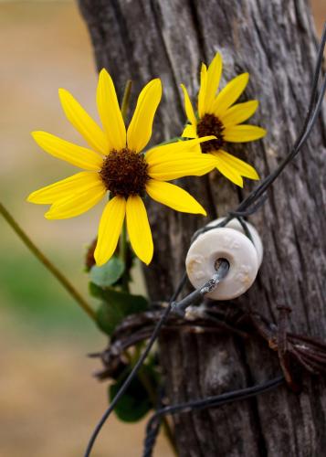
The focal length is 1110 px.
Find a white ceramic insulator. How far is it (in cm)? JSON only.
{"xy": [233, 255], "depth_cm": 59.6}
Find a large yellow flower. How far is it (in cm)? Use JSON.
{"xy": [119, 168], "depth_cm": 56.7}
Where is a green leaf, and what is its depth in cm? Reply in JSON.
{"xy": [117, 307], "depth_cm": 70.0}
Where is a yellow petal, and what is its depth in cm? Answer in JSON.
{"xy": [110, 111], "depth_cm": 56.5}
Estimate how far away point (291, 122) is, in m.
0.661
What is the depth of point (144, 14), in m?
0.691
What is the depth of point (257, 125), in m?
0.658
